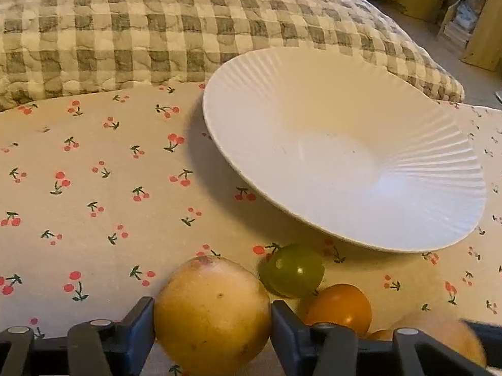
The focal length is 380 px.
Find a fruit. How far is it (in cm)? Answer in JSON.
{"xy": [211, 311], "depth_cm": 13.4}
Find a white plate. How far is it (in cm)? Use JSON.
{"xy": [349, 148], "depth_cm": 27.9}
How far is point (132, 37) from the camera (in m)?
0.279
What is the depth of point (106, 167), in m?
0.248
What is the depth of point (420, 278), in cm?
21.8
